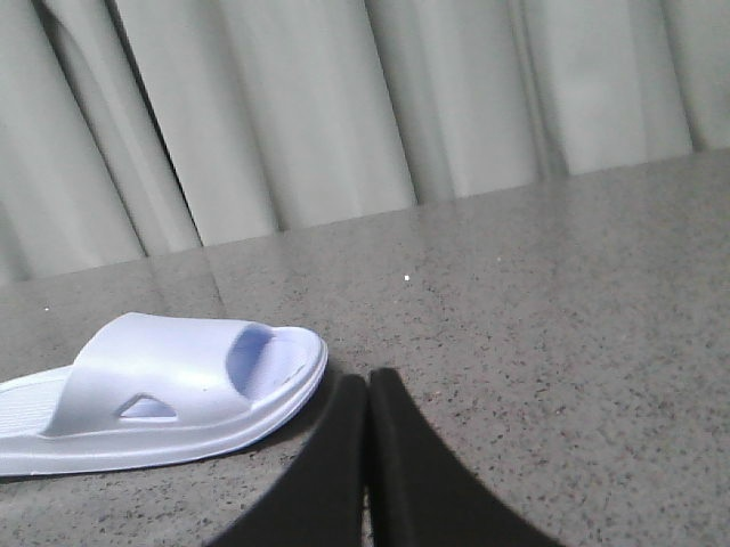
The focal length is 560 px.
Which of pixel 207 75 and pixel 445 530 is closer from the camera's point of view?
pixel 445 530

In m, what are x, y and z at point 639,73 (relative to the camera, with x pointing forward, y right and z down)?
(0.569, 0.273, -0.190)

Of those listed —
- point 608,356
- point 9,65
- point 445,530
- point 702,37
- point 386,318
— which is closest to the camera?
point 445,530

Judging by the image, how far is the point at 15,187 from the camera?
2.299 ft

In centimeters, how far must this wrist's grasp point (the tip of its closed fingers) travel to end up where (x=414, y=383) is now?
19.2

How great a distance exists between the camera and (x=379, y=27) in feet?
1.96

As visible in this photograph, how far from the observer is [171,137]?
631 millimetres

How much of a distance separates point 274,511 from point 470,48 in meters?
0.58

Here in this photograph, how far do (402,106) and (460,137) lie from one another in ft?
0.24

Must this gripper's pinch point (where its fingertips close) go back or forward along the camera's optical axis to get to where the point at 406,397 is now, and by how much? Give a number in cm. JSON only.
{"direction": "back", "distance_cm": 1.7}

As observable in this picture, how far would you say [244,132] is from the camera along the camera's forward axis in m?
0.64

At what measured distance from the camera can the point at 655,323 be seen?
307mm

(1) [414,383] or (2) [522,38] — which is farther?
(2) [522,38]

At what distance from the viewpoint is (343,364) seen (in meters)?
0.34

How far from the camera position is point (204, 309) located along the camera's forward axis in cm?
48.3

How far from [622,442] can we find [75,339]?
0.44 metres

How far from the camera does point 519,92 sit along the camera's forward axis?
0.60 metres

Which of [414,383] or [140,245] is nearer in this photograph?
[414,383]

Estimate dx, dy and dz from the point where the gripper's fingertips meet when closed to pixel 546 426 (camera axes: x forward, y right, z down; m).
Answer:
(0.133, 0.078, 0.042)

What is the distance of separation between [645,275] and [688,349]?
0.09 metres

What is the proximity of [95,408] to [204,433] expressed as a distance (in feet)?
0.19

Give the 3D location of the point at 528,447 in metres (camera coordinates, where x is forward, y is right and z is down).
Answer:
(0.241, 0.068, 0.080)

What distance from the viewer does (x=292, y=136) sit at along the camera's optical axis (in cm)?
65.4

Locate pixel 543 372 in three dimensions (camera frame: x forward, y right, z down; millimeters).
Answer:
(288, 90, 57)

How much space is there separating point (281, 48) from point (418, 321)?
15.48 inches

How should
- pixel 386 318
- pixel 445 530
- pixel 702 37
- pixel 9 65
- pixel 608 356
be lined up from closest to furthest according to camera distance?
pixel 445 530 → pixel 608 356 → pixel 386 318 → pixel 702 37 → pixel 9 65

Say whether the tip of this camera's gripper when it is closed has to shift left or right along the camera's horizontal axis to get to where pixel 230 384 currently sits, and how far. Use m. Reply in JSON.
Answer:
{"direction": "left", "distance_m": 0.069}
